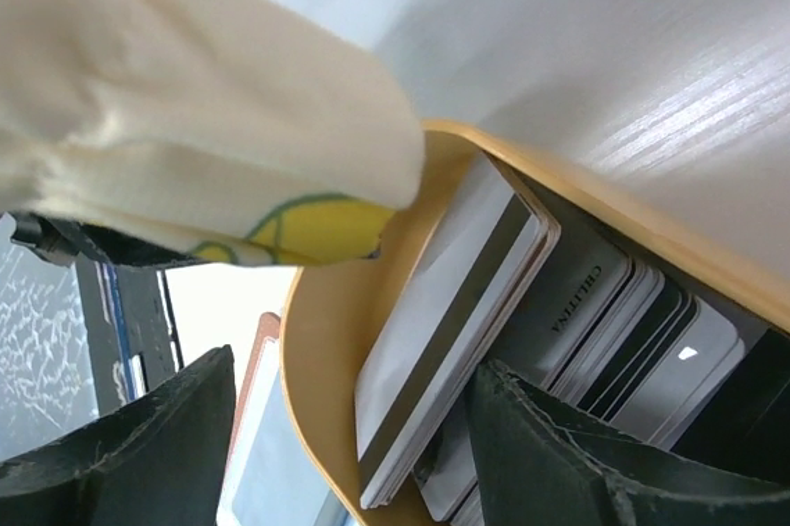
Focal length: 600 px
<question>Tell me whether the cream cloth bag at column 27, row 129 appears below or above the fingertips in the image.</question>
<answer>Above</answer>
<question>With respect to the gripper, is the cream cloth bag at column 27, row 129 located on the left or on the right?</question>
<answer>Left</answer>
